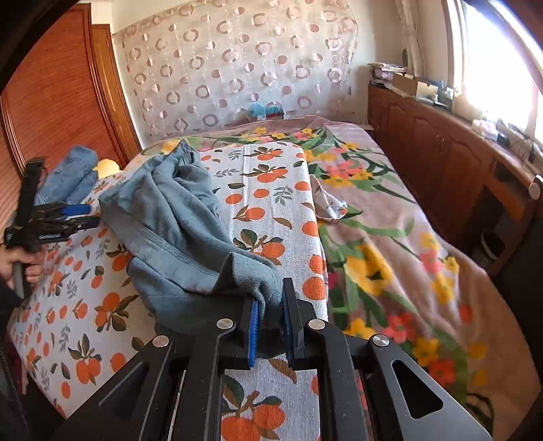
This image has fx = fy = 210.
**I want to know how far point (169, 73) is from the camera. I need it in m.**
1.438 m.

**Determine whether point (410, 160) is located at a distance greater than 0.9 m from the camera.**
yes

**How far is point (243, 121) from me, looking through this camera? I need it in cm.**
186.3 cm, roughly.

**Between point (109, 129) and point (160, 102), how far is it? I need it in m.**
approx 0.950 m

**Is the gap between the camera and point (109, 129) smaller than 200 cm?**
yes

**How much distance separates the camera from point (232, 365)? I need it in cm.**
It's 6.5 cm away.

